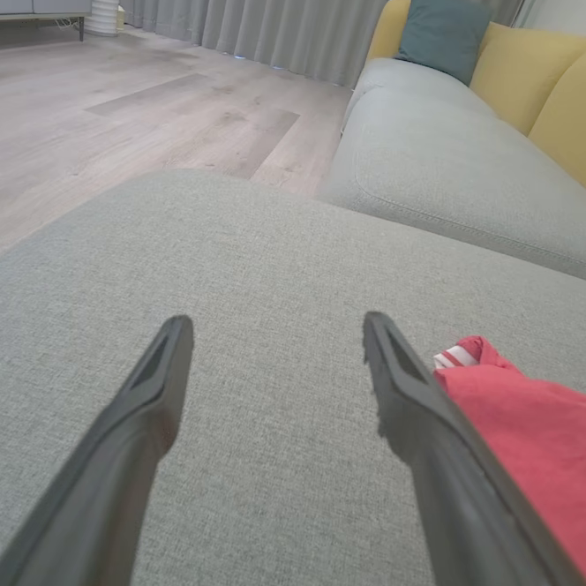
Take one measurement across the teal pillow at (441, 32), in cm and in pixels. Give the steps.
Actual size: about 43.8 cm
Opposite edges: (406, 21), (479, 45)
Size in pixels = sqrt((479 - 406)^2 + (45 - 21)^2) = 77 px
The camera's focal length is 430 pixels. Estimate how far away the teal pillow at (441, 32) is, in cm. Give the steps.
Distance = focal length * actual size / size in pixels = 430 * 43.8 / 77 = 244.6 cm
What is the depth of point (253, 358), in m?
0.259
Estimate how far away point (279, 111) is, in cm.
233.0
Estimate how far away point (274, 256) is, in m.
0.358
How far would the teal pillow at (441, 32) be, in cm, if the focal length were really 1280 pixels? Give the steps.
Distance = focal length * actual size / size in pixels = 1280 * 43.8 / 77 = 728.1 cm
